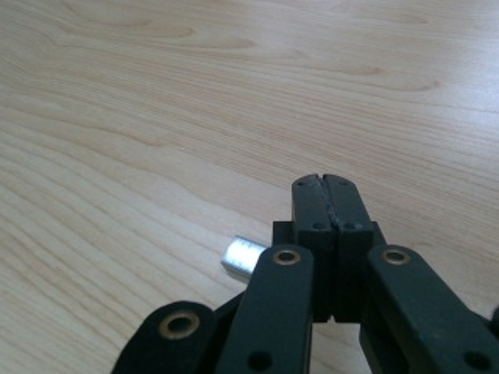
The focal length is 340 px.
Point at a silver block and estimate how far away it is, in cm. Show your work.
Pixel: (242, 256)
Endpoints: (231, 274), (250, 240)
Span in the image = sqrt((250 - 231)^2 + (274 - 240)^2) = 39 px
Real span: about 1.5 cm
Depth = focal length * real span / span in the image = 340 * 1.5 / 39 = 13.1 cm
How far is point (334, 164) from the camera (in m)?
0.159
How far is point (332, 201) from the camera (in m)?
0.089
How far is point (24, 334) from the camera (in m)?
0.128
